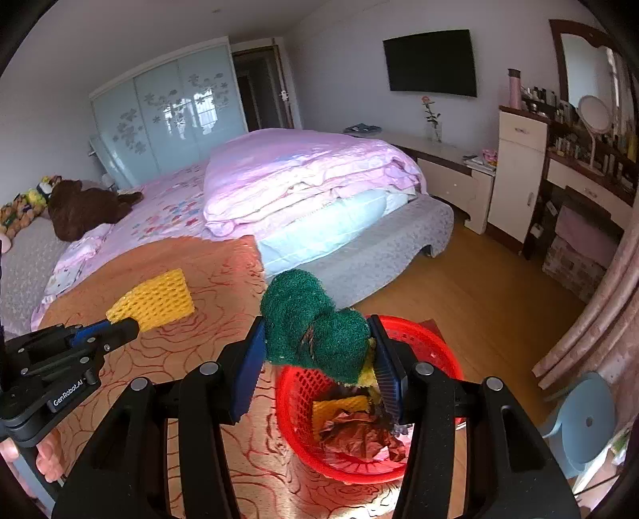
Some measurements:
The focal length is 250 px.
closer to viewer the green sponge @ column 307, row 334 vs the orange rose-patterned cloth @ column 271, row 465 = The green sponge
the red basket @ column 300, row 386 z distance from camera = 278mm
